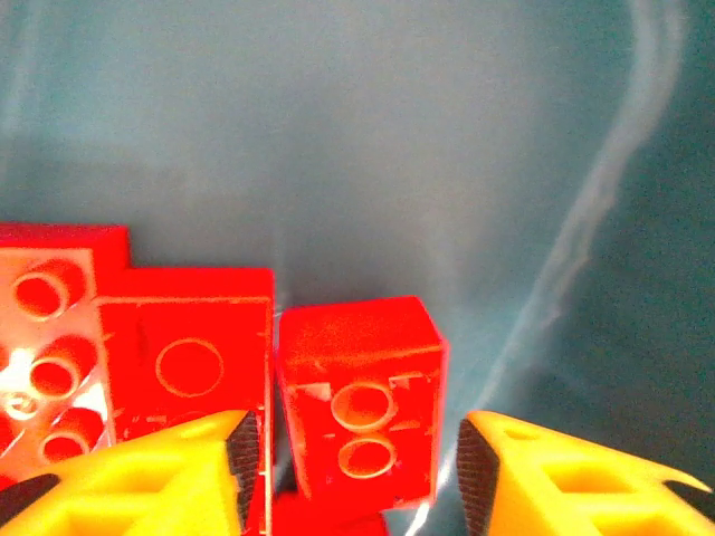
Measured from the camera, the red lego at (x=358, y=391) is 9 centimeters away.
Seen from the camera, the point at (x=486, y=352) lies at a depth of 12 centimeters.
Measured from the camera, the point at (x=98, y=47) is 8 centimeters away.
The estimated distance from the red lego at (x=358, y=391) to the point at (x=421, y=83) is 7 centimeters.
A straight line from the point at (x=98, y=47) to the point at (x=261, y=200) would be 4 centimeters long.
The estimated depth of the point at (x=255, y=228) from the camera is 10 centimeters.
